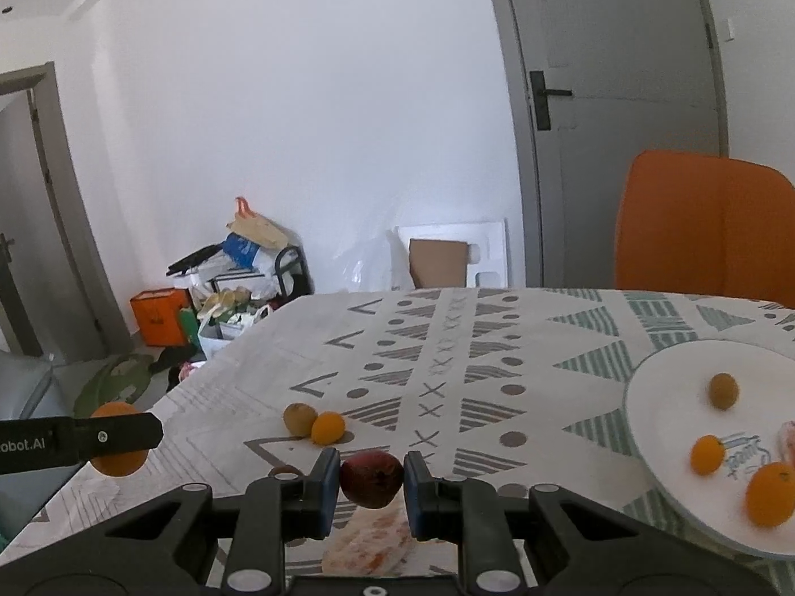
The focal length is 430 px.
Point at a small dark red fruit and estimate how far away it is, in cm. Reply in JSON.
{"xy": [370, 475], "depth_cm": 12.4}
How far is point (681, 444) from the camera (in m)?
0.229
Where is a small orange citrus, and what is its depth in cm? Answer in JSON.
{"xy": [329, 426], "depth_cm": 31.2}
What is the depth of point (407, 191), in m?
1.663
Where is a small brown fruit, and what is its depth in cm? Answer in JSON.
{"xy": [724, 388], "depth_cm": 23.8}
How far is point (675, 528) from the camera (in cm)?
18.5
